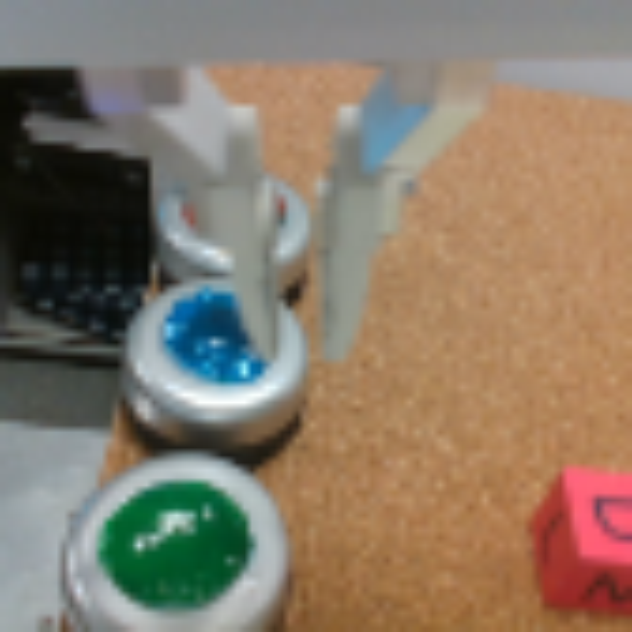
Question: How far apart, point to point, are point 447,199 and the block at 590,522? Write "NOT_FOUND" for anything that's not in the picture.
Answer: Estimated: 21.7 cm.

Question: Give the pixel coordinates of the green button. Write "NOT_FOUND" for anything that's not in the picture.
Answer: 169,537

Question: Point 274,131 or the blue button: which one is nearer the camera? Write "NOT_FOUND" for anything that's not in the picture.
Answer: The blue button is closer.

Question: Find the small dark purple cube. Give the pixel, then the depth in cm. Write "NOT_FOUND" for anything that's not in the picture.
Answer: NOT_FOUND

